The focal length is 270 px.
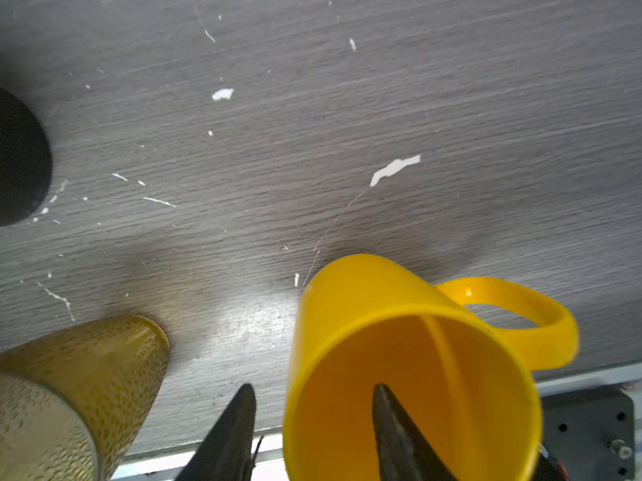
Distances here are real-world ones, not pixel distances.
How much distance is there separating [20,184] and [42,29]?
0.274 ft

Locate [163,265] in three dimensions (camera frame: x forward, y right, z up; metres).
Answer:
(0.172, -0.101, -0.015)

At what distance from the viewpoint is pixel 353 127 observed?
0.532 ft

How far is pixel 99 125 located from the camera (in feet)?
0.524

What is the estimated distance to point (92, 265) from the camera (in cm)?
17.0

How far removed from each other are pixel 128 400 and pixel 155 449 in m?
0.099

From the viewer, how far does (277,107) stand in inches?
6.31

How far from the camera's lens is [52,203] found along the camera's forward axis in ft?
0.540

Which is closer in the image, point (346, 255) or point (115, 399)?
point (115, 399)

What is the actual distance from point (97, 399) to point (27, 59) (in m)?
0.181

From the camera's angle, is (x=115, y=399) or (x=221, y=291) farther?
(x=221, y=291)

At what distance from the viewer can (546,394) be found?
18.9 cm

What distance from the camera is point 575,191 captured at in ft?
0.553

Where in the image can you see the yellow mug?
[365,300]

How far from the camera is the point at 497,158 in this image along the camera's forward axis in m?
0.165

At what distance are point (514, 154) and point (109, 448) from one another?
24.8 cm

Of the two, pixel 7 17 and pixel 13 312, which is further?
pixel 13 312

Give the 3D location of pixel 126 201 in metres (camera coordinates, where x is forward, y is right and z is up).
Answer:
(0.166, -0.120, 0.022)
